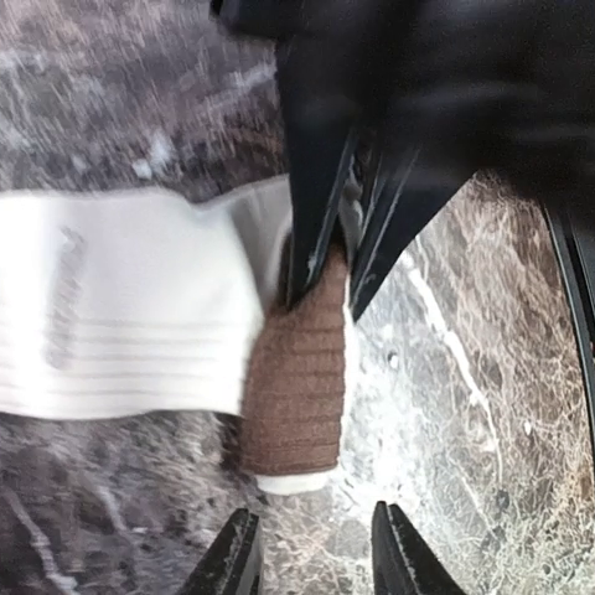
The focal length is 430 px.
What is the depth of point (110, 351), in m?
0.13
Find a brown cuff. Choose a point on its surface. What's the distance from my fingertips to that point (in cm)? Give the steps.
Where the fingertips would meet: at (318, 524), depth ≈ 9.2 cm
Brown cuff: at (291, 409), depth ≈ 11.8 cm
Ahead = object depth − fingertip depth = 11.8 − 9.2 = 2.6 cm
Right of the fingertips ≈ -0.7 cm
Down from the fingertips ≈ -2.3 cm
Straight-line distance = √(ahead² + right² + down²) = √(2.6² + (-0.7)² + (-2.3)²) = 3.5 cm
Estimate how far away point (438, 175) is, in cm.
9.5
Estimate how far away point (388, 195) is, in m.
0.10
